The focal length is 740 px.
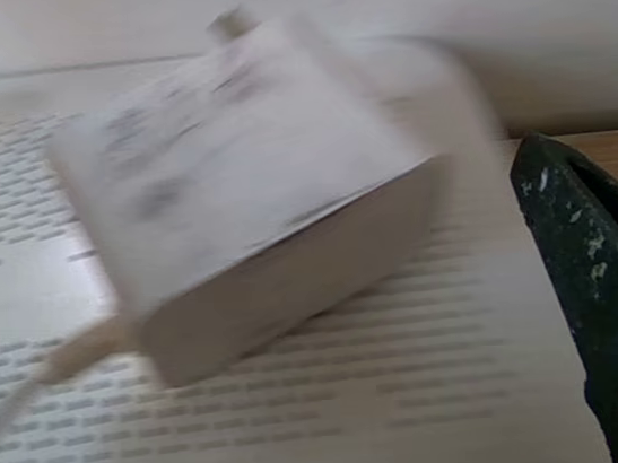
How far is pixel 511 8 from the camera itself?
20.1 cm

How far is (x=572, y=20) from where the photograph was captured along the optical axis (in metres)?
0.208

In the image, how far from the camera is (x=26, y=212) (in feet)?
0.867

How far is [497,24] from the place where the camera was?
0.204 m

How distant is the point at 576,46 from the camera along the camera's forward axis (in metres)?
0.215

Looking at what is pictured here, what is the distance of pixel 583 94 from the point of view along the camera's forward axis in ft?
0.752

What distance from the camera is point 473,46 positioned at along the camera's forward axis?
0.209m

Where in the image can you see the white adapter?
[246,184]

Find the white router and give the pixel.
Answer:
(357, 434)

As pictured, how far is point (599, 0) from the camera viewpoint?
0.205 metres
